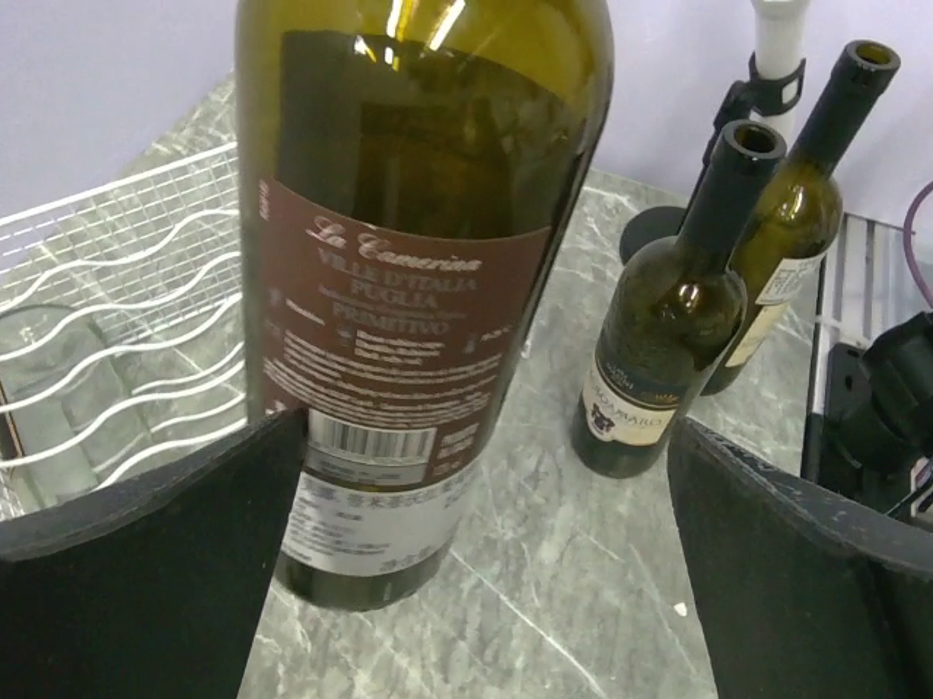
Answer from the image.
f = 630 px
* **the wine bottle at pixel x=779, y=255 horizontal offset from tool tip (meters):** right 0.176
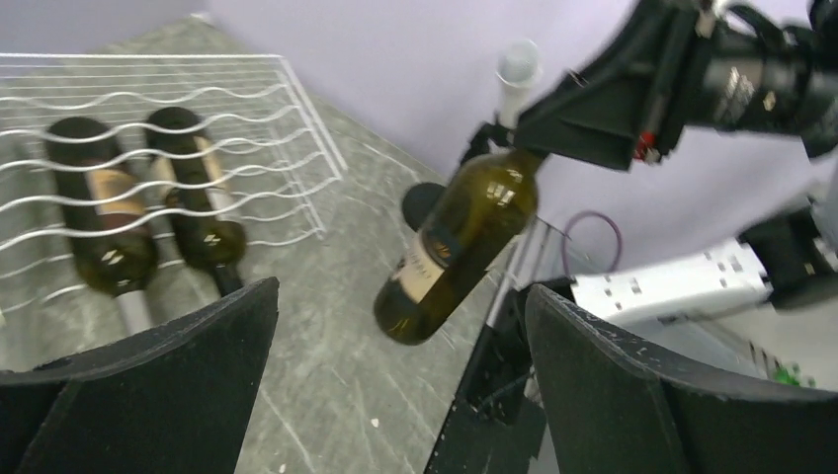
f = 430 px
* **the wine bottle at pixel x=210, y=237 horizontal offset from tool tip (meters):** left 0.216
